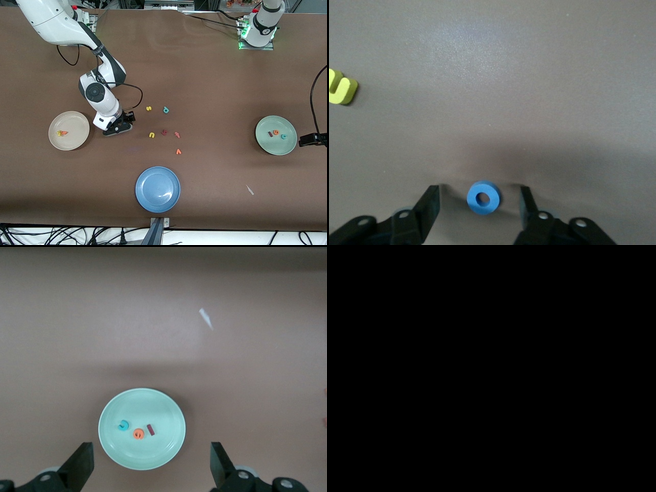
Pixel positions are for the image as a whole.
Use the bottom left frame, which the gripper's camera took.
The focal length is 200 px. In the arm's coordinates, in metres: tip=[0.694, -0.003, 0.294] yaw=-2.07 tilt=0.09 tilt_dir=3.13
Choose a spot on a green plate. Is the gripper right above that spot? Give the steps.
Green plate: pixel (141, 428)
Spot straight below the gripper: (155, 377)
Gap right in the picture ≈ -0.036 m
Gap up in the picture ≈ -0.119 m
Picture right, in the arm's axes = (cos(yaw), sin(yaw)) = (cos(-2.07), sin(-2.07)) = (-0.479, -0.878)
Picture up, in the arm's axes = (-sin(yaw), cos(yaw)) = (0.878, -0.479)
Move = gap right · picture right + gap up · picture up = -0.036 · (-0.479, -0.878) + (-0.119) · (0.878, -0.479) = (-0.087, 0.089) m
Goal = tip + move = (0.694, -0.003) + (-0.087, 0.089) = (0.607, 0.086) m
Distance to move = √((-0.087)² + 0.089²) = 0.124 m
Lined up (within 0.02 m)? 0.124 ≥ 0.02, so no
